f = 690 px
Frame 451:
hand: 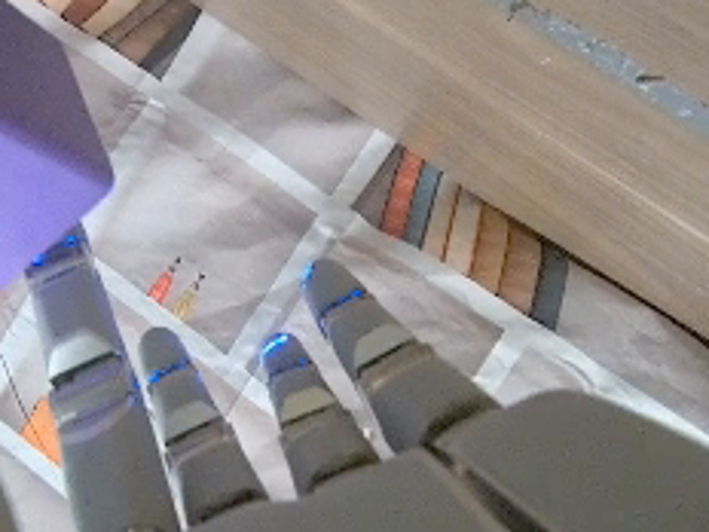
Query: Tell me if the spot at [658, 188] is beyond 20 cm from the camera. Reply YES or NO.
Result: YES
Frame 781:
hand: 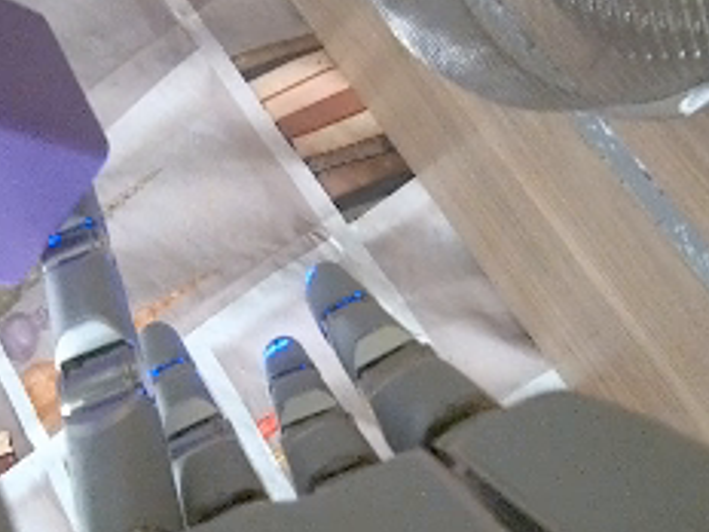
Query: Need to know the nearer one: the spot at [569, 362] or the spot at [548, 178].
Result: spot at [548, 178]
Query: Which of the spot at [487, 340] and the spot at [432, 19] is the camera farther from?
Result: spot at [487, 340]
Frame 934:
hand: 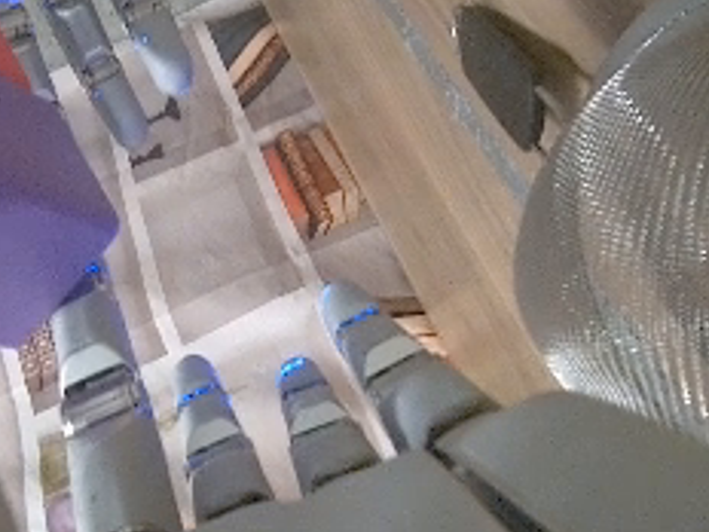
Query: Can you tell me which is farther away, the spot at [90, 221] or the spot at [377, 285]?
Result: spot at [377, 285]
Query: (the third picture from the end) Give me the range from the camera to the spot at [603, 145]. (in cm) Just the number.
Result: 38.6
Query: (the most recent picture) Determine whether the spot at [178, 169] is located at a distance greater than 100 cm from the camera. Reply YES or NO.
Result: NO
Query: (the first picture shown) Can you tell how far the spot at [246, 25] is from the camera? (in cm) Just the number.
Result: 55.3
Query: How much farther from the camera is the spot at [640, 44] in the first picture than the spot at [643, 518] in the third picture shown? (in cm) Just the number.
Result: 22.9
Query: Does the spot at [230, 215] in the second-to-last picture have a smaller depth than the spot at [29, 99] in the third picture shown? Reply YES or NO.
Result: NO
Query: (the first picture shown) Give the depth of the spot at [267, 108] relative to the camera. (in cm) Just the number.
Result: 58.3
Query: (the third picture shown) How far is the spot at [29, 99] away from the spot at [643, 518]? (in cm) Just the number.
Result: 13.1
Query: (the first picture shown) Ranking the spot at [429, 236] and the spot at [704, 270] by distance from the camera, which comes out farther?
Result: spot at [429, 236]
